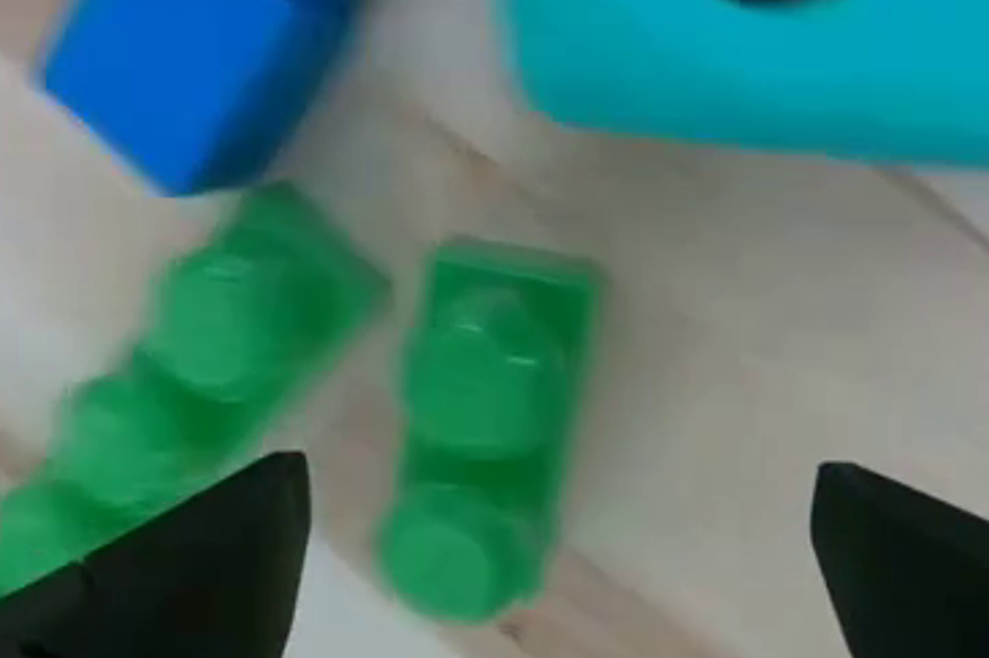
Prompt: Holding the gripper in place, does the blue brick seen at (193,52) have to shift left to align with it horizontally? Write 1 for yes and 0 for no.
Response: 0

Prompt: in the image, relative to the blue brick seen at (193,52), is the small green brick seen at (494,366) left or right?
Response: right

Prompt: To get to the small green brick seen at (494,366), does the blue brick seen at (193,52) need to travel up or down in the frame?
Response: down

